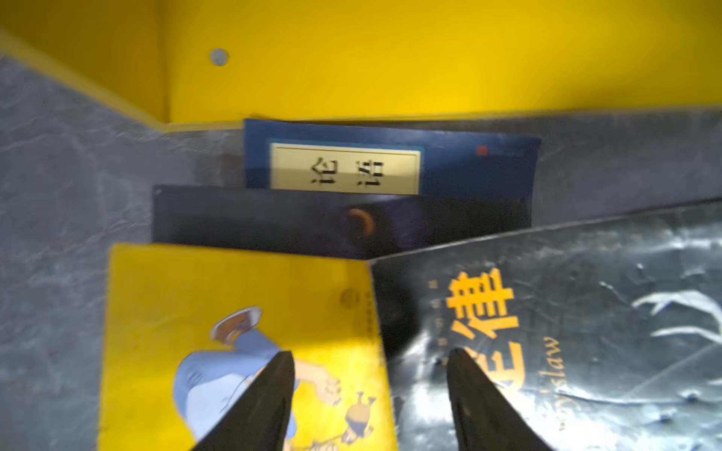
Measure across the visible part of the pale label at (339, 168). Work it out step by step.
True size ≈ 9.1 cm
Endpoints: (269, 165), (420, 173)
Size in pixels = √((420 - 269)² + (173 - 165)²) = 151 px
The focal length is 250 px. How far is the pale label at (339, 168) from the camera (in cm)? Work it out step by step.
Depth = focal length × true size / size in pixels = 250 × 9.1 / 151 = 15.1 cm
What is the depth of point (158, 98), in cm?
14.3
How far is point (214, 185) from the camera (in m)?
0.163
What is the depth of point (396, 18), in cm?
16.6
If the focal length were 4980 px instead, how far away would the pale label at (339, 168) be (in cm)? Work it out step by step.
Depth = focal length × true size / size in pixels = 4980 × 9.1 / 151 = 300.1 cm
